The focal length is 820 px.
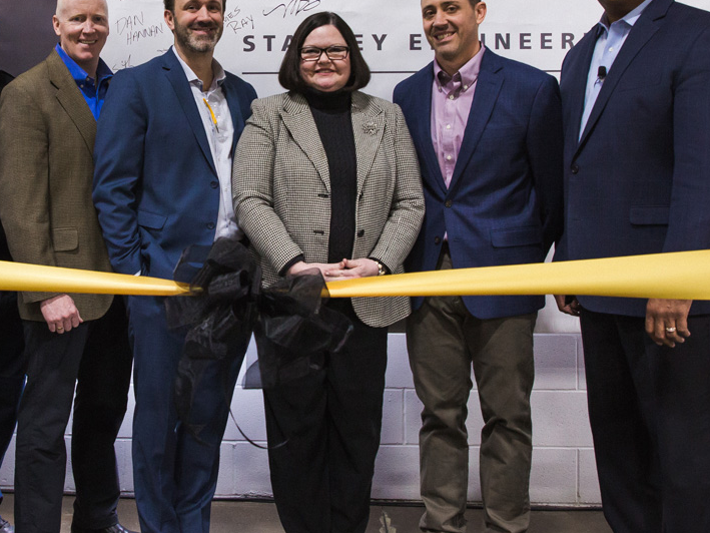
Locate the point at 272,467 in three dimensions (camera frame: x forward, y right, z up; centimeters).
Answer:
(227, -23, -55)

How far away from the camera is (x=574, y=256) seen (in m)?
2.35

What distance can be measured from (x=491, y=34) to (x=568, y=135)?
695mm

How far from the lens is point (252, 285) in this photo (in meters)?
2.03

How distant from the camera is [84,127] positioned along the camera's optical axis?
93.6 inches

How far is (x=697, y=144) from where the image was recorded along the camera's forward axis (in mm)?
2166

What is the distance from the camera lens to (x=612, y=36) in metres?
2.41

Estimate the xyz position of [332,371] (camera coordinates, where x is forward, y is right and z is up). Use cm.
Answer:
(225, -6, -28)

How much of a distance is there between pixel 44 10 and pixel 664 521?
2577 mm

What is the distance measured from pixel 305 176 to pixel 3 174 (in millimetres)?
885

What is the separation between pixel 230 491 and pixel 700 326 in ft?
6.02

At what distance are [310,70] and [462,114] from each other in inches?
18.3

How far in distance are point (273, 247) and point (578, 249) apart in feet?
2.75

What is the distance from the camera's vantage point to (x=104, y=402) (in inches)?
101

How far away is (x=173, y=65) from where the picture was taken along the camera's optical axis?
2.35 m

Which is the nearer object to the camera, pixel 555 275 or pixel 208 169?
pixel 555 275

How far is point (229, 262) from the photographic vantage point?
1999 mm

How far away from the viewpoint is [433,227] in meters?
2.43

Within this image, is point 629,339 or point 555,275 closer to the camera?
point 555,275

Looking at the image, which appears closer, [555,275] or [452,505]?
[555,275]

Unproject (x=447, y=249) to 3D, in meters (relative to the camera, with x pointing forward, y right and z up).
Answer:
(2.44, 0.26, 0.05)
